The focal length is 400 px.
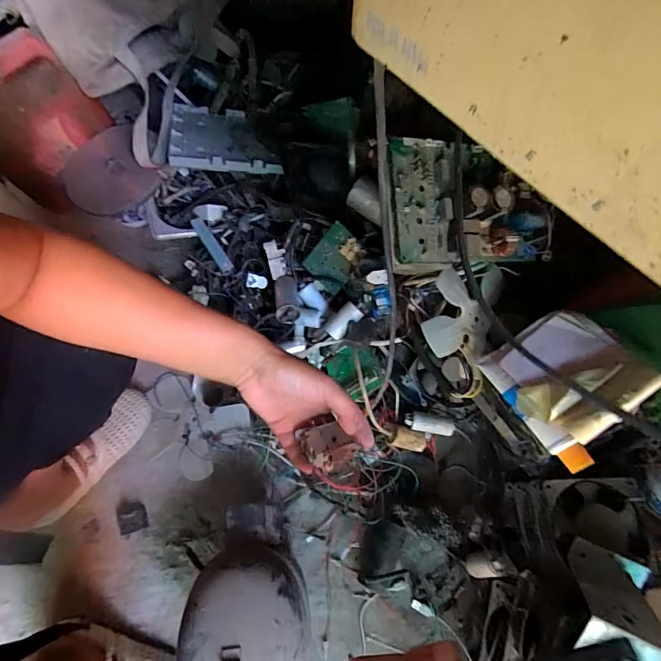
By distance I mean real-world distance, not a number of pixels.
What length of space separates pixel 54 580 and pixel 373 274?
67.1 centimetres

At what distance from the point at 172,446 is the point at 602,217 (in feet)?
2.226

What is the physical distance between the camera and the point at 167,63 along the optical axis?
0.678m

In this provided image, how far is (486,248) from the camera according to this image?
536 mm

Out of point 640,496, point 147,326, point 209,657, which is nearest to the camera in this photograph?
point 147,326

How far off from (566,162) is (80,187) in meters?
0.806

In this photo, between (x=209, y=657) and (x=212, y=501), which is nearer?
(x=209, y=657)

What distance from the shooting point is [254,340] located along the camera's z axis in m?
0.358

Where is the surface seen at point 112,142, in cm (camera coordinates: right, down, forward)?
(-39.9, -34.4, 73.1)

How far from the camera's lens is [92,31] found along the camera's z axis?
1.956 feet

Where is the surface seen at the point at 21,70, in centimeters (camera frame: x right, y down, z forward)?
(-48.4, -40.8, 62.8)

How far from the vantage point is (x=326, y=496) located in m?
0.628

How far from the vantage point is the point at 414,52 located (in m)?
0.147

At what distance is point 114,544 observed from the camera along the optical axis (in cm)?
63.1

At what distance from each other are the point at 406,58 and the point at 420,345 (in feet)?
1.534

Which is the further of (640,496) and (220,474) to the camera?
(220,474)

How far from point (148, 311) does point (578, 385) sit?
0.419m

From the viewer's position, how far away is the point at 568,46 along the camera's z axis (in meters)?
0.106

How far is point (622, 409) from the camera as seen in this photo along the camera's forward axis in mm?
376

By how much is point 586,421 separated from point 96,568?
2.330 feet

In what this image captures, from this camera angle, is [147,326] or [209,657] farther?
[209,657]

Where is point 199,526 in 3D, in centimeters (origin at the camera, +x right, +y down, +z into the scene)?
(-20.7, 31.1, 63.3)

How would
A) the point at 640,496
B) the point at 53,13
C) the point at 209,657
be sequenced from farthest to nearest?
the point at 53,13, the point at 640,496, the point at 209,657
